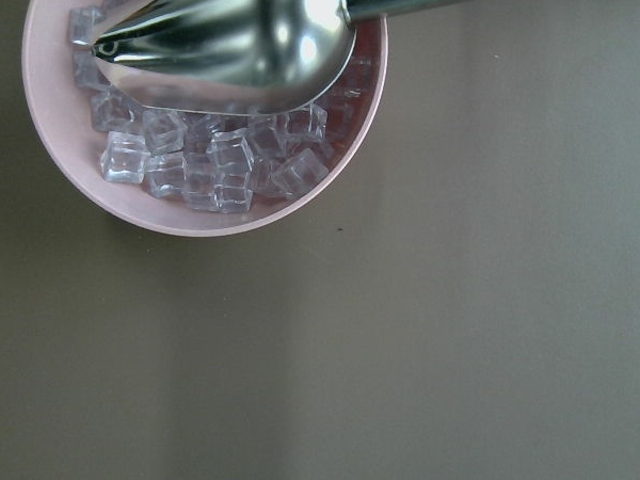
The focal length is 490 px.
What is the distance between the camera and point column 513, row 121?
344 millimetres
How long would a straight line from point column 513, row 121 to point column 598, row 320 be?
151 millimetres
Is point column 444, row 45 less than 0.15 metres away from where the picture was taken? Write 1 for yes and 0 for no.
0
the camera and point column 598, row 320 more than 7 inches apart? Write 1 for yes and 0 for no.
1
